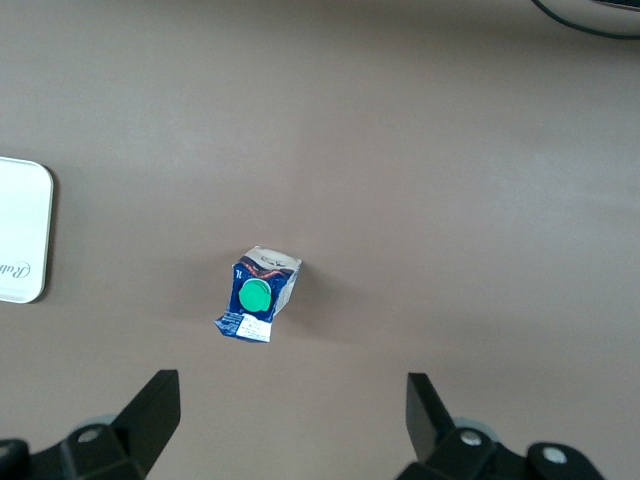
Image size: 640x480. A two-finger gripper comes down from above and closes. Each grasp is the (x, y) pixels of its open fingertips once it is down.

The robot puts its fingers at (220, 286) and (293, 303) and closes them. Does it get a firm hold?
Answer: Yes

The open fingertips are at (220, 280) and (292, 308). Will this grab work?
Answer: Yes

